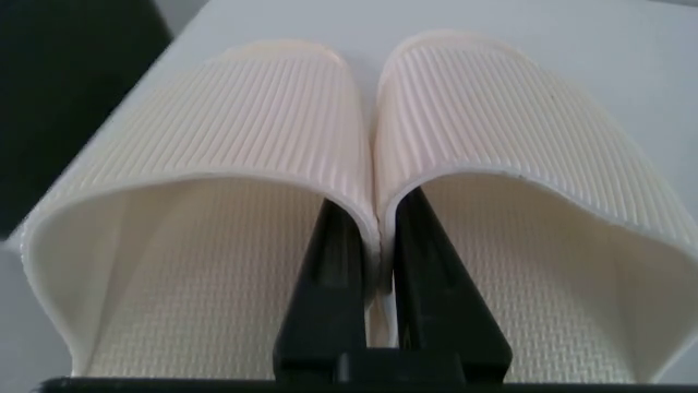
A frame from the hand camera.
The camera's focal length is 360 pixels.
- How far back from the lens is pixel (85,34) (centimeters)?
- It's about 38.1 cm away.
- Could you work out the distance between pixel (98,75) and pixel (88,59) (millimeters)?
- Best guess: 21 mm.
